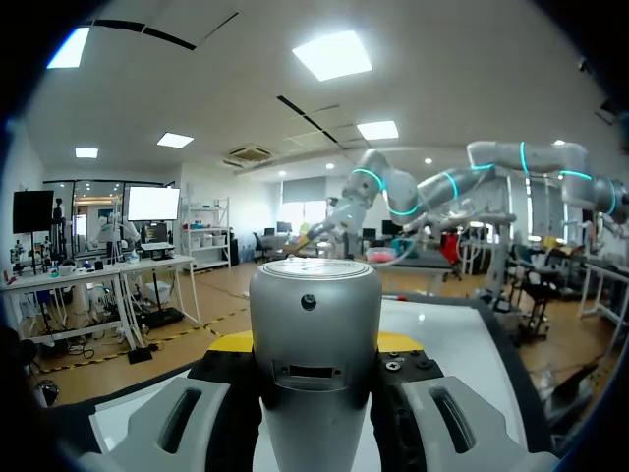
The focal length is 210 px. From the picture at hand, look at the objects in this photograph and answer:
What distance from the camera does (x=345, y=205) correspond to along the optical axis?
1.768ft

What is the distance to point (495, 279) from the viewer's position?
1.625 m

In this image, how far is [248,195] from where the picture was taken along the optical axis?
5.421 m

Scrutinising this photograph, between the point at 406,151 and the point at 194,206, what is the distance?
464.2cm

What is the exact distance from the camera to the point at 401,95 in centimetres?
193.2

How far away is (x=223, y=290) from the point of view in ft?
10.065

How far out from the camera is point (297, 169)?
4922mm

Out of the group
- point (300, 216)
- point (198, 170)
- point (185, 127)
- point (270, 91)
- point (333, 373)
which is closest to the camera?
point (333, 373)

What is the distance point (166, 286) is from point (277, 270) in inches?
117.56

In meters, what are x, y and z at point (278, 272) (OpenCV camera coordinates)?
(-0.014, 0.011, 0.072)

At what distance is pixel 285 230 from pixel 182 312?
12.841 feet

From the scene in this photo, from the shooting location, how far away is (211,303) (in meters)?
2.514

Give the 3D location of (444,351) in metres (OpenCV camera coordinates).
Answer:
(0.291, 0.251, 0.370)

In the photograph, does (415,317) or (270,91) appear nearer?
(415,317)

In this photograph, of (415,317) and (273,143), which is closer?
(415,317)

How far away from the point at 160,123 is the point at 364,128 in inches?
127.21

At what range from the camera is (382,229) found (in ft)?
14.548

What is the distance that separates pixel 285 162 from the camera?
4486mm

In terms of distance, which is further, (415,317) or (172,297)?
(172,297)

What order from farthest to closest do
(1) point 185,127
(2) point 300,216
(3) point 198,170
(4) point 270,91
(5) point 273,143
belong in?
(2) point 300,216 → (3) point 198,170 → (5) point 273,143 → (1) point 185,127 → (4) point 270,91

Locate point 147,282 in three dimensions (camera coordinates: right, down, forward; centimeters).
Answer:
(-312.6, 72.4, 280.1)

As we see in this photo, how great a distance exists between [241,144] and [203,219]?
2.076 m

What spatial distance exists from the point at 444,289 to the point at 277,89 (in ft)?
12.385
